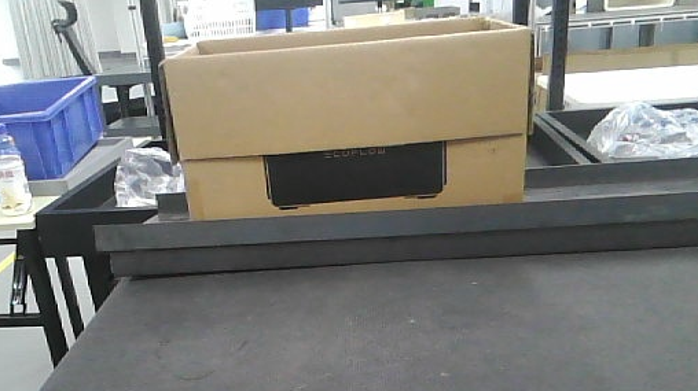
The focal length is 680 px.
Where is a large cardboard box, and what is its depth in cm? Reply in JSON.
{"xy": [395, 117], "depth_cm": 87.8}
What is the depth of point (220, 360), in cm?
74.3
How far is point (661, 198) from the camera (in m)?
0.883
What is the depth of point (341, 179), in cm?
91.9
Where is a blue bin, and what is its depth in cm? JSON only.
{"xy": [52, 117], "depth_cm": 152.2}
